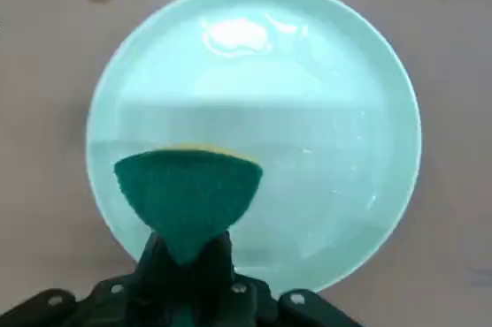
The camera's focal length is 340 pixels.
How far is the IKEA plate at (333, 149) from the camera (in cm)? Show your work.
Real size: about 18.0 cm
Edges: (95, 91), (417, 172)
Size in pixels = sqrt((417 - 95)^2 + (172 - 91)^2) = 332 px
Depth = focal length * real size / size in pixels = 340 * 18.0 / 332 = 18.4 cm
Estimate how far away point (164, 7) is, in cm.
19.1
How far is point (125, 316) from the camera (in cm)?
8.9
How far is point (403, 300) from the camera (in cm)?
22.5
